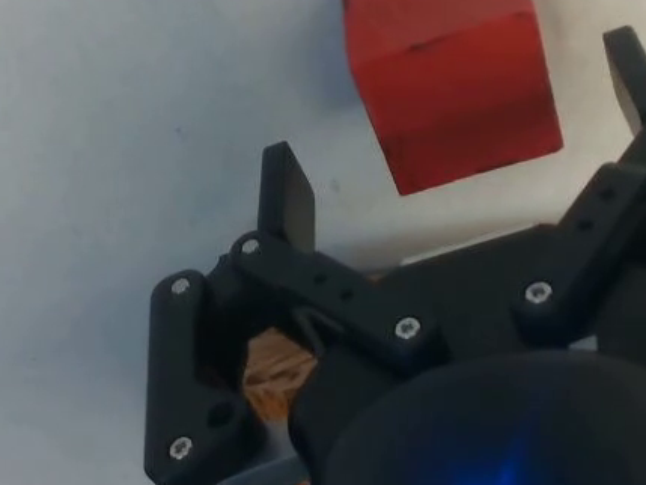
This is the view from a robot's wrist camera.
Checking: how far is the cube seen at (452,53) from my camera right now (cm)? 23.0 cm from the camera.
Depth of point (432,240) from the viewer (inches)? Point (432,240) sits about 13.6 in away.
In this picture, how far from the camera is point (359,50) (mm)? 238 mm from the camera.
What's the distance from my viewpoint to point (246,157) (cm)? I'd say 31.5 cm.
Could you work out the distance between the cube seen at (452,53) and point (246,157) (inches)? Somewhere around 4.1 in.
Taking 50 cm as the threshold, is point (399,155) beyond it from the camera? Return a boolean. false
